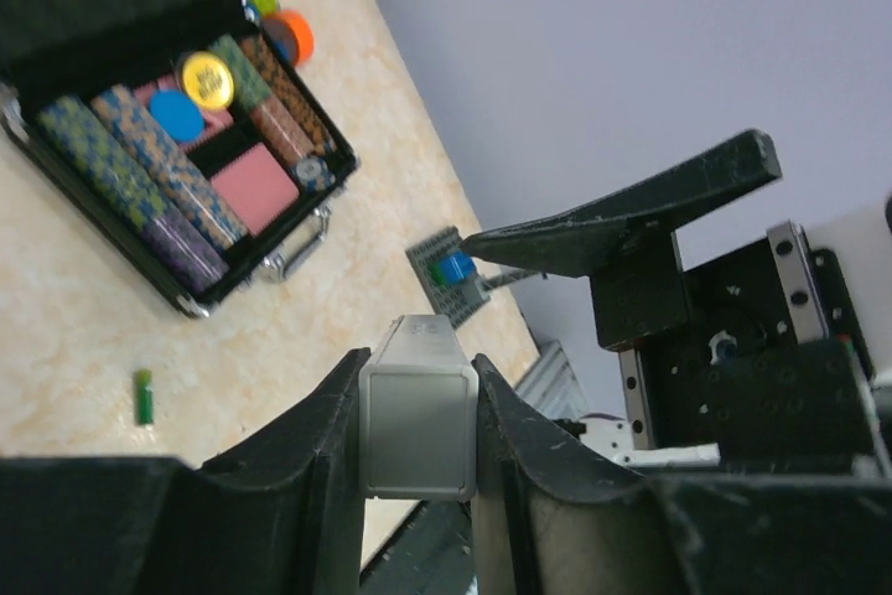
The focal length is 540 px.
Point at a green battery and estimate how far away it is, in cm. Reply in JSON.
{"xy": [143, 377], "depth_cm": 42.3}
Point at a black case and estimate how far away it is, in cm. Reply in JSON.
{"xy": [47, 48], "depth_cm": 39.9}
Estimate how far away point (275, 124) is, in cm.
55.7
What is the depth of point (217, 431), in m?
0.46
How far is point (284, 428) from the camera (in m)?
0.09
